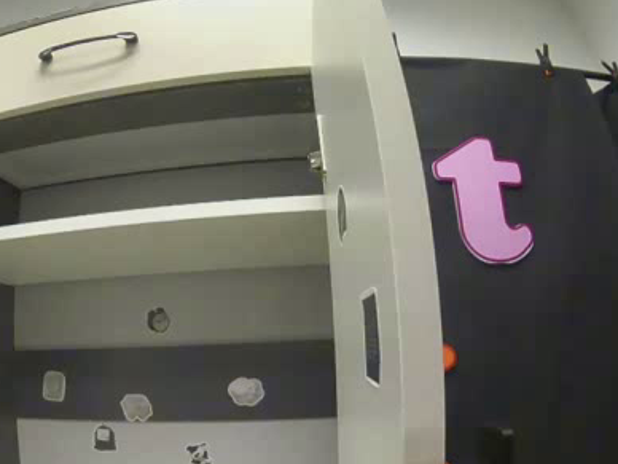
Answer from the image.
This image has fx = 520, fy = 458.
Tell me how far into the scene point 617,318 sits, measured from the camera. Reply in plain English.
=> 87.4 centimetres or so.
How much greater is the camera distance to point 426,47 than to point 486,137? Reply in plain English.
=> Looks like 58.0 centimetres.
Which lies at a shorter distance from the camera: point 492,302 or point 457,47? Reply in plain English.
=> Should be point 492,302.
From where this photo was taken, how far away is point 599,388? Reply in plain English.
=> About 82.7 centimetres.
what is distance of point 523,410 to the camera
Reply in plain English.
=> Its depth is about 82.1 centimetres.
